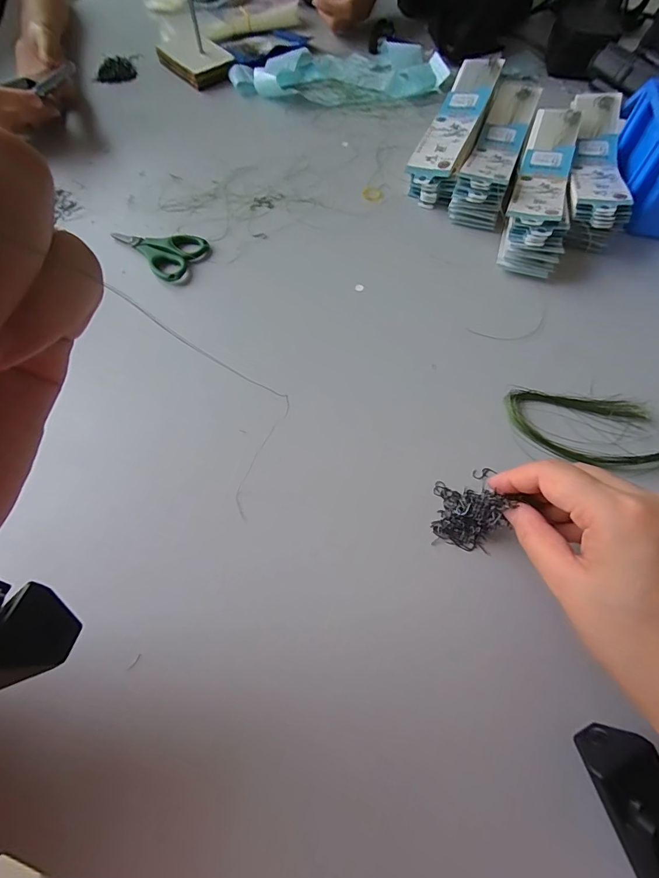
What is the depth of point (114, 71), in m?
0.516
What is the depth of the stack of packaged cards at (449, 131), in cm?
44.3
